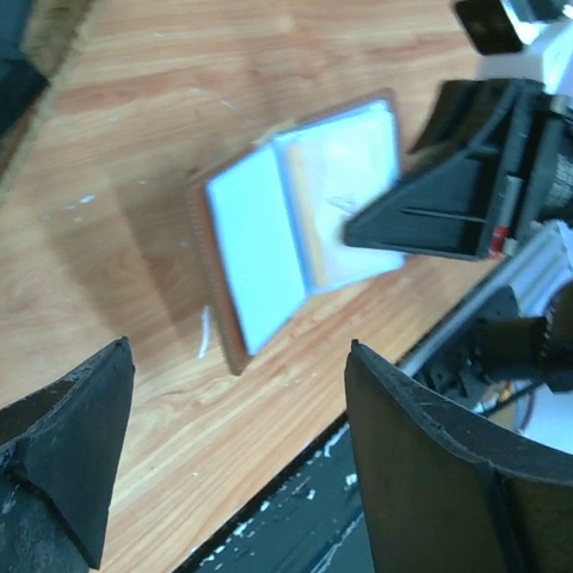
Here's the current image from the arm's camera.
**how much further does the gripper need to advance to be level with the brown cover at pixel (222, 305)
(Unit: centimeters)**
7.1 cm

